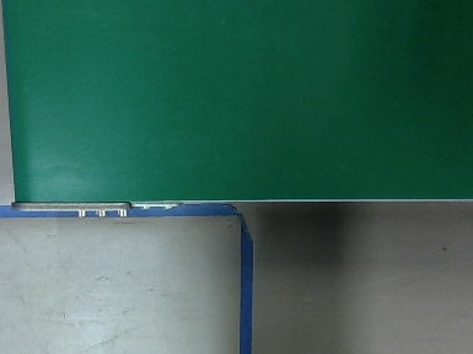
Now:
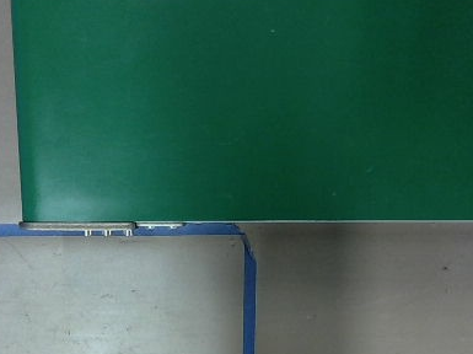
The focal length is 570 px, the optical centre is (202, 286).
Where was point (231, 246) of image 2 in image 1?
[228, 227]
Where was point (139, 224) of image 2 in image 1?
[134, 204]
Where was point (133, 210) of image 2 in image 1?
[128, 191]
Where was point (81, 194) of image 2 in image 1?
[75, 174]
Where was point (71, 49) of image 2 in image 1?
[63, 25]
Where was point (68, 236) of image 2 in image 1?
[62, 217]
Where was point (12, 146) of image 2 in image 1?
[5, 126]
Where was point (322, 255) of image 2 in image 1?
[320, 236]
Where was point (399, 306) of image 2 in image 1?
[398, 288]
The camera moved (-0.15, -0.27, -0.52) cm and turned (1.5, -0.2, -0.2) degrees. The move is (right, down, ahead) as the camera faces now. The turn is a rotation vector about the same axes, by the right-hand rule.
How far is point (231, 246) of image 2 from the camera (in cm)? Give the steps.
Match in image 1: (228, 227)
Lens distortion: small
Without the rotation = (228, 227) rotated by (-1.5, 0.2, 0.2) degrees = (230, 242)
Parallax in y = 242 − 246 = -4 px, too small to triangulate
Depth by eye ≈ 46.5 cm
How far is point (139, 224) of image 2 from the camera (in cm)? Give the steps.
Match in image 1: (134, 204)
Lens distortion: small
Without the rotation = (134, 204) rotated by (-1.5, 0.2, 0.2) degrees = (137, 219)
Parallax in y = 219 − 224 = -5 px, too small to triangulate
Depth by eye ≈ 39.2 cm
